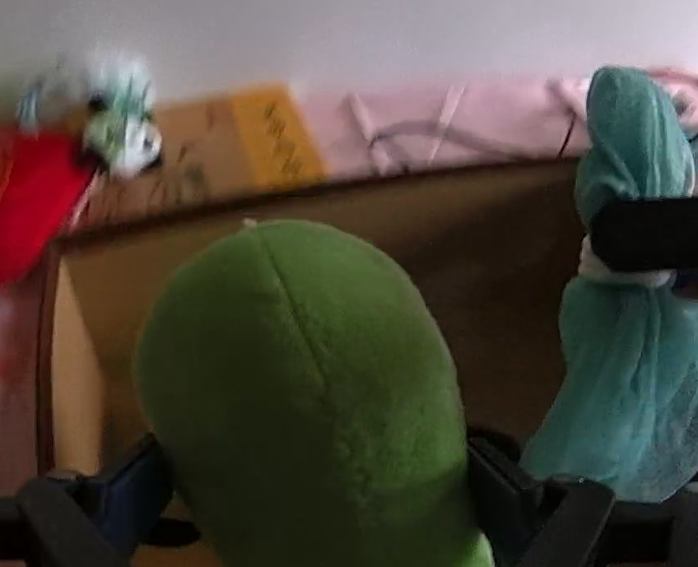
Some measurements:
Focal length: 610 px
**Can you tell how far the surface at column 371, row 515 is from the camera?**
Approx. 0.105 metres

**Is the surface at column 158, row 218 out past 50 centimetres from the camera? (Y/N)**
N

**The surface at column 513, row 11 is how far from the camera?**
Approx. 0.540 metres

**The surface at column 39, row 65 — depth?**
Approx. 0.433 metres

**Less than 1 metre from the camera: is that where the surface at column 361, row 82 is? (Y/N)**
Y

